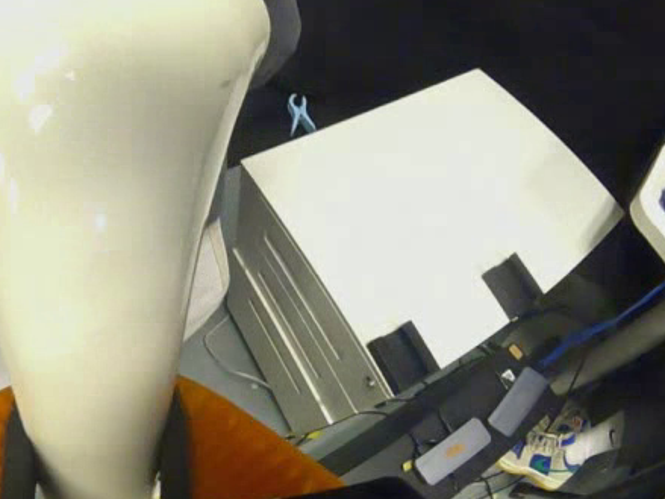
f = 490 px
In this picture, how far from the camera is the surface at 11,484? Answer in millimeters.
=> 74 millimeters
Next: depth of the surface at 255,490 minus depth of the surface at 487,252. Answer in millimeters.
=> -570 millimeters
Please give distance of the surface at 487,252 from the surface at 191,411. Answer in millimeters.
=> 599 millimeters
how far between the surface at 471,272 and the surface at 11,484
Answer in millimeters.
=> 623 millimeters
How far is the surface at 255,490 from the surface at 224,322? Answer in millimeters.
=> 1326 millimeters
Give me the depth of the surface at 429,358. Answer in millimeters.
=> 567 millimeters
